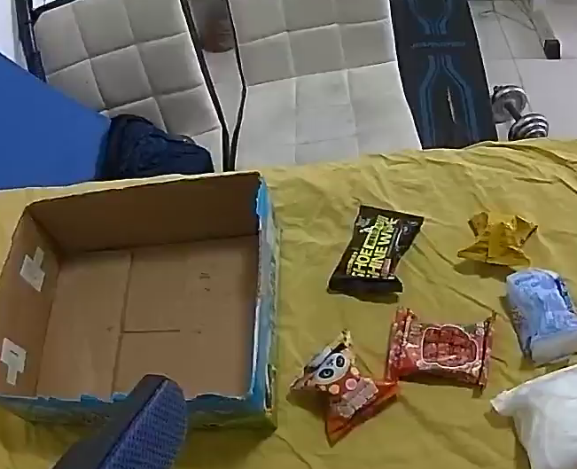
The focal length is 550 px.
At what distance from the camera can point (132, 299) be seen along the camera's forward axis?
0.658m

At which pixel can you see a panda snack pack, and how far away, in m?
[344,388], 0.538 m

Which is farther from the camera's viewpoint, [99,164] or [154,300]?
[99,164]

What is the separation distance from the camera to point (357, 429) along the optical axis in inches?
20.49

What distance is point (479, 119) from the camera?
154.9cm

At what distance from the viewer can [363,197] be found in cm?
68.3

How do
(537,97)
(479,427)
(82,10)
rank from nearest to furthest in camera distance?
(479,427)
(82,10)
(537,97)

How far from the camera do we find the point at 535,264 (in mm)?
578

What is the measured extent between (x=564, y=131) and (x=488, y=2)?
0.855 metres

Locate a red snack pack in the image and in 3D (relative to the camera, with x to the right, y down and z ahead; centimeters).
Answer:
(442, 347), at (15.9, 12.0, 55.1)

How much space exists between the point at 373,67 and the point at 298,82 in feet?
0.622

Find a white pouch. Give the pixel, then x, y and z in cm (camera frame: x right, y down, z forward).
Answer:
(566, 424), at (25.9, 18.7, 45.5)

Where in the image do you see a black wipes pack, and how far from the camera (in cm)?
(374, 249), 63.1 cm

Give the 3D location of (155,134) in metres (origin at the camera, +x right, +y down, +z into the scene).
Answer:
(-0.304, -0.219, 1.196)

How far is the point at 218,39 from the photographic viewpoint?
209.5 cm

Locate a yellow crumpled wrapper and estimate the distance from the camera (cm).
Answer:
(495,237), 59.8 cm

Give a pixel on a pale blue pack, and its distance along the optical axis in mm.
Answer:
(546, 315), 526 mm

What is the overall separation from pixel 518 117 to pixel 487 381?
1.328 metres

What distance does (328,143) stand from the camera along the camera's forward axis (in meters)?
1.173

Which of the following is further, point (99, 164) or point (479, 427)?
point (99, 164)

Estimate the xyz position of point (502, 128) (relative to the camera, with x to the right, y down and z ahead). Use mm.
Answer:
(666, -335, 1605)

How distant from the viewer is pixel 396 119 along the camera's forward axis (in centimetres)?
118.2

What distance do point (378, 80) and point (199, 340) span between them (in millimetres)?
879
